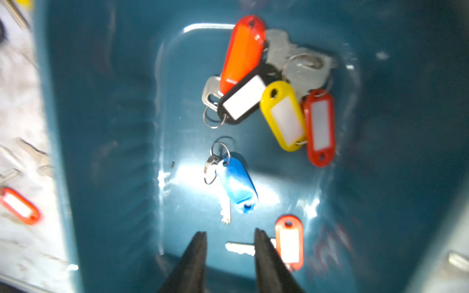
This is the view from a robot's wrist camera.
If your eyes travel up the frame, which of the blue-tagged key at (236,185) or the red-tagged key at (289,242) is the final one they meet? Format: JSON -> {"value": "the blue-tagged key"}
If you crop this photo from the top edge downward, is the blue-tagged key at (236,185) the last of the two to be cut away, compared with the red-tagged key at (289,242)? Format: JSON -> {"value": "no"}
